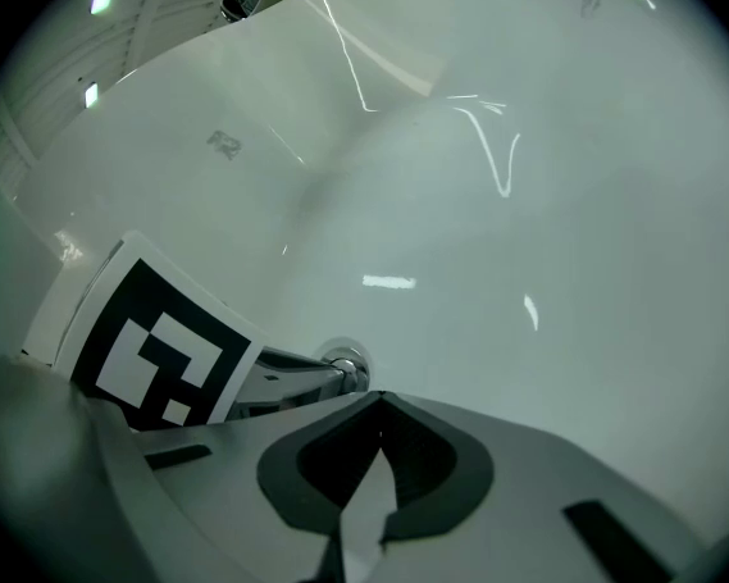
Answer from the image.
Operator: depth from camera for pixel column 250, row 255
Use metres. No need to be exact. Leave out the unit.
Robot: 0.30
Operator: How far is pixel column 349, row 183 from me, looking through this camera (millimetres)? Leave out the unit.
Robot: 342
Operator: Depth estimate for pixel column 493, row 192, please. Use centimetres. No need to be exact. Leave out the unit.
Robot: 20
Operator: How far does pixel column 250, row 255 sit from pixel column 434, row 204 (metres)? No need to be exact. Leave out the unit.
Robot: 0.29
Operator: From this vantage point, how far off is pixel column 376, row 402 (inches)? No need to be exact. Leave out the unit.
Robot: 4
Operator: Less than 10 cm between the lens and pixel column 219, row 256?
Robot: No.
